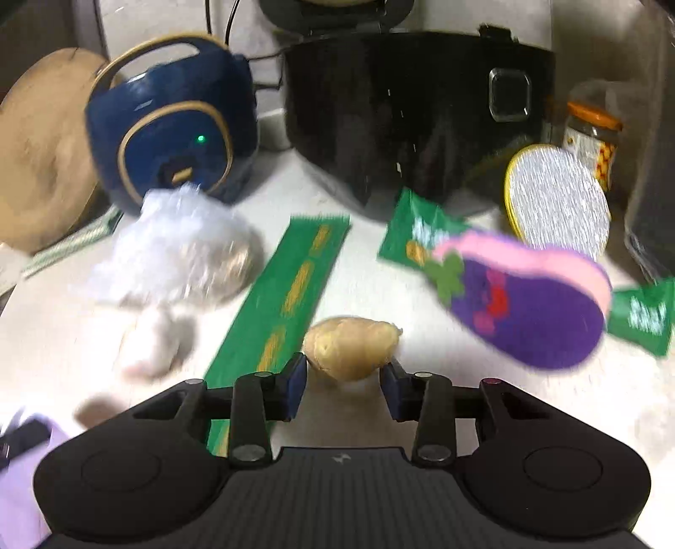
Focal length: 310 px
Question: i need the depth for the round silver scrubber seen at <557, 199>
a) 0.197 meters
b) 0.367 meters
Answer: a

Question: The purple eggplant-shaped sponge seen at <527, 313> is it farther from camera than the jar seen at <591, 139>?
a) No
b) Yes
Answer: a

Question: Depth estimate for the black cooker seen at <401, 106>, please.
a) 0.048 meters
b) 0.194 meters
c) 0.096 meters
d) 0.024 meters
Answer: b

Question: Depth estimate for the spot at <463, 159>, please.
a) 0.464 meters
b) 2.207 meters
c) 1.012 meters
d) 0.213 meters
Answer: d

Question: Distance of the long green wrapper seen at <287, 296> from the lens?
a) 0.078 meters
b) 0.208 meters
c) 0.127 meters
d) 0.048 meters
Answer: b

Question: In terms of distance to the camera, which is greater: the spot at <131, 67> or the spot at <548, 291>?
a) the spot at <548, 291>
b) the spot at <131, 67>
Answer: b

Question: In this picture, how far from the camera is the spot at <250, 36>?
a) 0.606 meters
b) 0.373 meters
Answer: b

